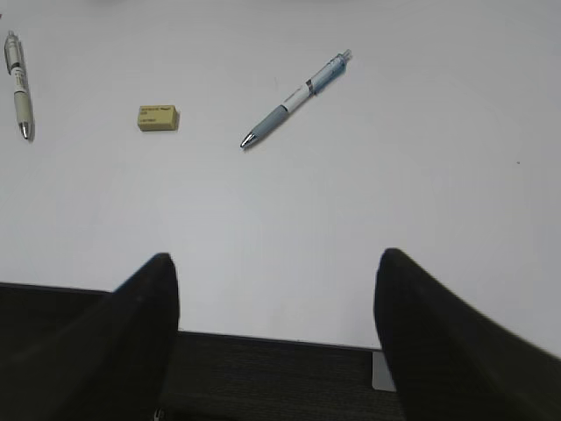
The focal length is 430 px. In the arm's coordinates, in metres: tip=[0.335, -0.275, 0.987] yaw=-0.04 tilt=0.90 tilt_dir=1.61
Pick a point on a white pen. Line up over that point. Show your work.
White pen: pixel (19, 88)
Where the gripper would land: (312, 399)
Error right in the picture ≈ -0.259 m
Error up in the picture ≈ 0.249 m
Picture right, in the arm's axes = (cos(yaw), sin(yaw)) = (cos(-0.04), sin(-0.04)) = (0.999, -0.040)
Picture up, in the arm's axes = (-sin(yaw), cos(yaw)) = (0.040, 0.999)
Move = error right × picture right + error up × picture up = -0.259 × (0.999, -0.040) + 0.249 × (0.040, 0.999) = (-0.249, 0.259) m
Goal = tip + move = (0.335, -0.275) + (-0.249, 0.259) = (0.086, -0.016) m
Length of the move = √((-0.249)² + 0.259²) = 0.359 m
Lined up before the move (within 0.02 m)? 0.359 ≥ 0.02, so no
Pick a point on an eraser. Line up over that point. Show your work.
Eraser: pixel (159, 118)
Where the gripper would land: (312, 399)
Error right in the picture ≈ -0.120 m
Error up in the picture ≈ 0.204 m
Picture right, in the arm's axes = (cos(yaw), sin(yaw)) = (cos(-0.04), sin(-0.04)) = (0.999, -0.040)
Picture up, in the arm's axes = (-sin(yaw), cos(yaw)) = (0.040, 0.999)
Move = error right × picture right + error up × picture up = -0.120 × (0.999, -0.040) + 0.204 × (0.040, 0.999) = (-0.112, 0.209) m
Goal = tip + move = (0.335, -0.275) + (-0.112, 0.209) = (0.223, -0.066) m
Length of the move = √((-0.112)² + 0.209²) = 0.237 m
Lined up before the move (within 0.02 m)? 0.237 ≥ 0.02, so no
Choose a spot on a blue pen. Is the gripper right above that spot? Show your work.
Blue pen: pixel (297, 98)
Where the gripper would land: (312, 399)
Error right in the picture ≈ 0.004 m
Error up in the picture ≈ 0.221 m
Picture right, in the arm's axes = (cos(yaw), sin(yaw)) = (cos(-0.04), sin(-0.04)) = (0.999, -0.040)
Picture up, in the arm's axes = (-sin(yaw), cos(yaw)) = (0.040, 0.999)
Move = error right × picture right + error up × picture up = 0.004 × (0.999, -0.040) + 0.221 × (0.040, 0.999) = (0.013, 0.221) m
Goal = tip + move = (0.335, -0.275) + (0.013, 0.221) = (0.348, -0.054) m
Length of the move = √(0.013² + 0.221²) = 0.221 m
Lined up (within 0.02 m)? 0.221 ≥ 0.02, so no
